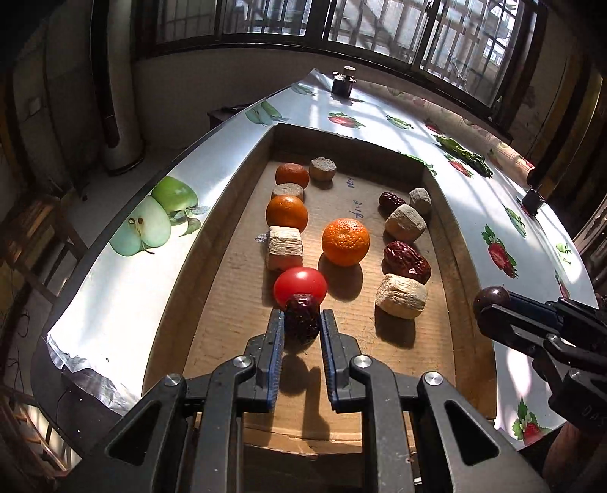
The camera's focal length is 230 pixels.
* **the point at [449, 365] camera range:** 140 millimetres.
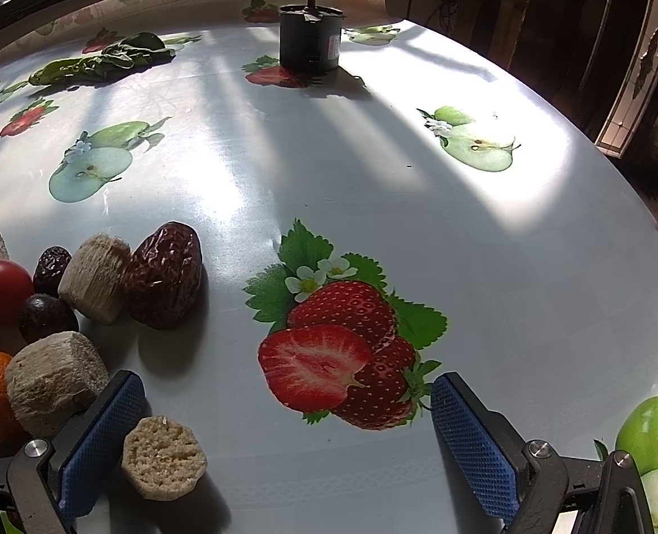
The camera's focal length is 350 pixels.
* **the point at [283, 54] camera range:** 278 millimetres.
